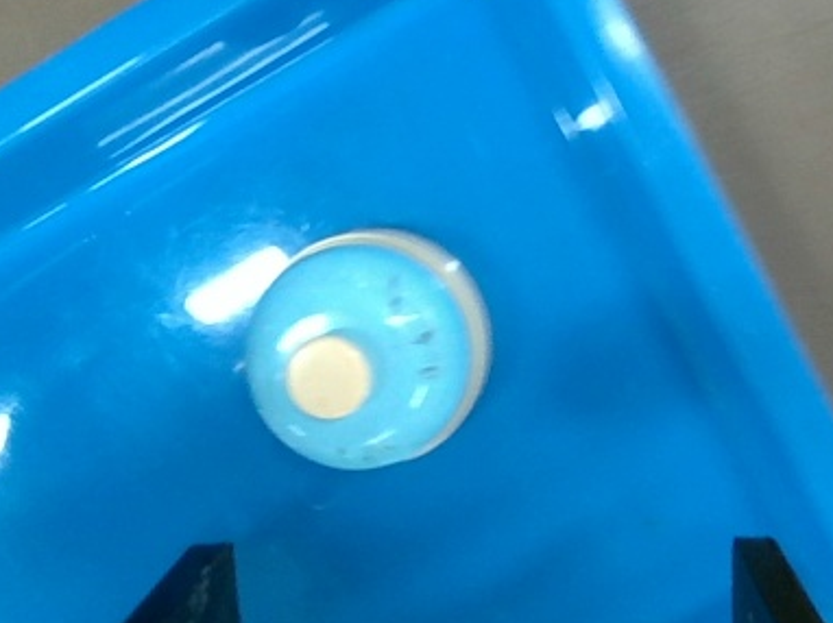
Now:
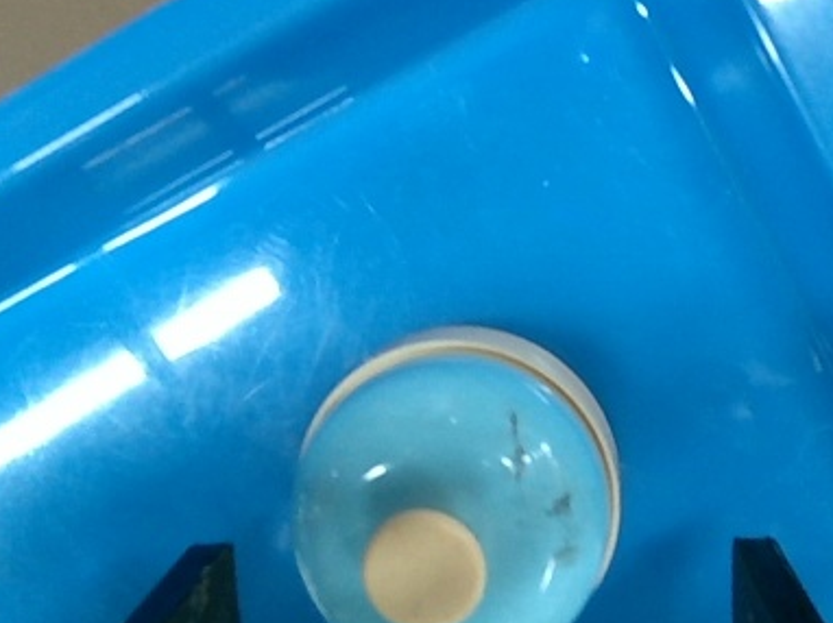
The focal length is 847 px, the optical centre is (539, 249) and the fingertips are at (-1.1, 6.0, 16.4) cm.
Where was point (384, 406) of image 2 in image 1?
[307, 275]
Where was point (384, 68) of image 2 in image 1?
[316, 36]
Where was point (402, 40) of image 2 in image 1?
[325, 17]
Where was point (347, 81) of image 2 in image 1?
[288, 45]
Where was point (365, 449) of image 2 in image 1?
[292, 306]
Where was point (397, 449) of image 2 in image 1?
[314, 303]
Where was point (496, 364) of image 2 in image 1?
[387, 247]
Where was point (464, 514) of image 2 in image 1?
[358, 342]
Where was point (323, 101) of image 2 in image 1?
[270, 60]
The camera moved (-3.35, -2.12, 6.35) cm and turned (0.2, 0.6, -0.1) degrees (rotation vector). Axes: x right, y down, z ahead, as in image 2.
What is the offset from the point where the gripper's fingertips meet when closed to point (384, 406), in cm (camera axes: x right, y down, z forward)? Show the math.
Match in image 1: (307, 275)
Lens distortion: small
With the camera's turn undone = (307, 275) rotated by (-0.2, -0.6, 0.1) degrees = (297, 278)
Parallax in y = 278 - 406 = -128 px
Pixels from centre = 278 - 249 = 29 px
Depth = (focal length * move down - pixels from centre * move ahead) / parallax = (847 * (-2.12) - 29 * 6.35) / (-128) = (-1795.64 - 184.15) / (-128) = -1979.79 / (-128) = 15.5 cm
Right of the camera = (x - centre x) * depth / focal length = (384 - 539) * 15.5 / 847 = -2.8 cm
Down from the camera = (y - centre y) * depth / focal length = (406 - 249) * 15.5 / 847 = 2.9 cm
From the fingertips = (right, down, depth) - fingertips = (-2.8, 2.9, 15.5) - (-1.1, 6.0, 16.4) = (-1.7, -3.1, -0.9) cm
Is that point where the fingertips would close? no
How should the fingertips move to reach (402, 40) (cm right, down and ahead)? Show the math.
Match in image 1: (325, 17)
Lens distortion: small
With the camera's turn undone = (325, 17) rotated by (-0.2, -0.6, 0.1) degrees = (316, 19)
Parallax in x = 316 - 402 = -86 px
Pixels from centre = 316 - 539 = -223 px
Depth = (focal length * move right - pixels from centre * move ahead) / parallax = (847 * (-3.35) - (-223) * 6.35) / (-86) = (-2837.45 - (-1416.05)) / (-86) = -1421.4 / (-86) = 16.5 cm
Right of the camera = (x - centre x) * depth / focal length = (402 - 539) * 16.5 / 847 = -2.7 cm
Down from the camera = (y - centre y) * depth / focal length = (40 - 249) * 16.5 / 847 = -4.1 cm
From the fingertips = (right, down, depth) - fingertips = (-2.7, -4.1, 16.5) - (-1.1, 6.0, 16.4) = (-1.6, -10.1, 0.1) cm
Is that point where the fingertips would close? no
